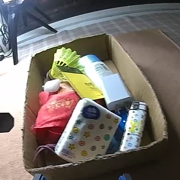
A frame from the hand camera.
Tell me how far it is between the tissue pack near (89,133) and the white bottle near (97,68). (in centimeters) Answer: about 14.2 cm
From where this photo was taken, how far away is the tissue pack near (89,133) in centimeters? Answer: about 18.8 cm
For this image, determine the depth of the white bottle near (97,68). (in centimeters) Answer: about 30.0 cm
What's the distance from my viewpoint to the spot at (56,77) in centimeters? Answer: about 31.1 cm
